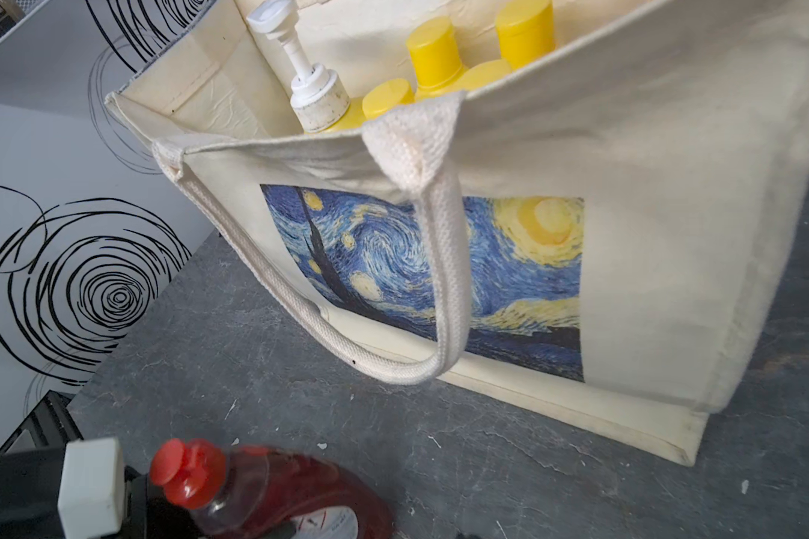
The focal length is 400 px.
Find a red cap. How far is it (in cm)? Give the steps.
Position in the image: (193, 475)
Edges: (158, 450), (218, 490)
Span in pixels = √((218 - 158)² + (490 - 450)²) = 72 px
True span ≈ 3.4 cm
Depth = focal length · true span / span in pixels = 400 · 3.4 / 72 = 18.9 cm
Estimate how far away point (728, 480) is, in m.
0.260
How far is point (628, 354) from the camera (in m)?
0.214
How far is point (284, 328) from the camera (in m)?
0.523
